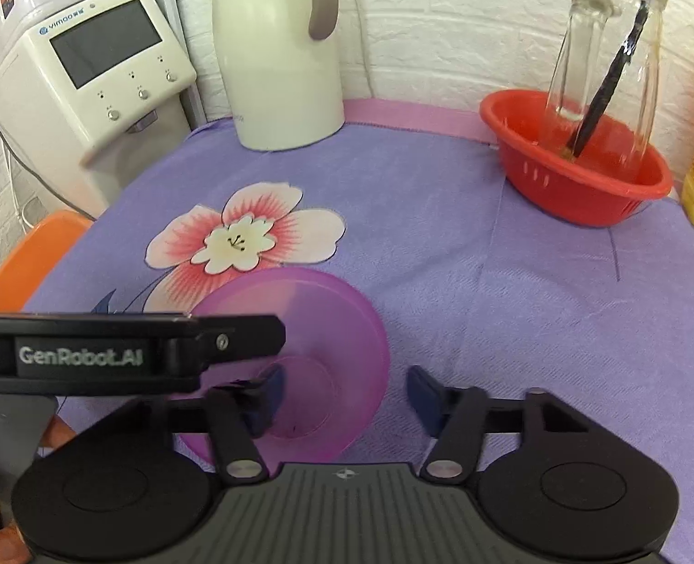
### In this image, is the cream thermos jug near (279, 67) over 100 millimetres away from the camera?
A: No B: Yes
B: Yes

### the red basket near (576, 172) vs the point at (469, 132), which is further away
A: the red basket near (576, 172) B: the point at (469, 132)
B: the point at (469, 132)

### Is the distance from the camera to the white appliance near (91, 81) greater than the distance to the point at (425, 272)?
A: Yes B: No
A: Yes

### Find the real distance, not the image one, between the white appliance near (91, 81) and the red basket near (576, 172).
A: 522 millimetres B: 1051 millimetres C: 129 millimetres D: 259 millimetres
A: 522 millimetres

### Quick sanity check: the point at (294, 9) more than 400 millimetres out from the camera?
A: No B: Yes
A: No

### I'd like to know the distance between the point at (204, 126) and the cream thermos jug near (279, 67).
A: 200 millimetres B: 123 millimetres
A: 200 millimetres

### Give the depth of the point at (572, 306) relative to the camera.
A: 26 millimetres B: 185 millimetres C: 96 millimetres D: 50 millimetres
B: 185 millimetres

